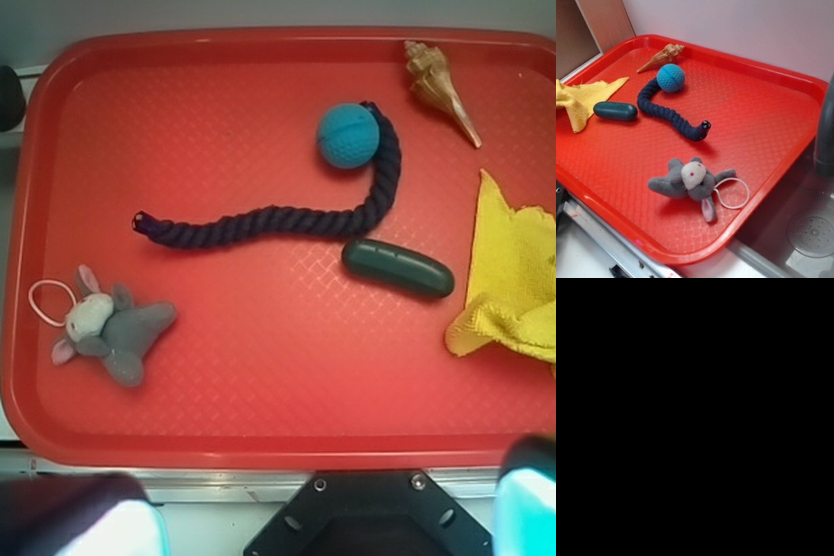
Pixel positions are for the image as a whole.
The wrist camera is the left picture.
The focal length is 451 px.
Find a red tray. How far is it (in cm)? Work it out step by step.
Location: (314, 399)
Edges: (317, 27), (317, 469)
Apparent size = 469 - 27 = 442 px
Physical size ≈ 29.3 cm
Distance from the camera = focal length · physical size / apparent size = 451 · 29.3 / 442 = 29.9 cm
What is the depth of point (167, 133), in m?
0.304
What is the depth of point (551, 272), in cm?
28.6
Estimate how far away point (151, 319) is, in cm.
26.9
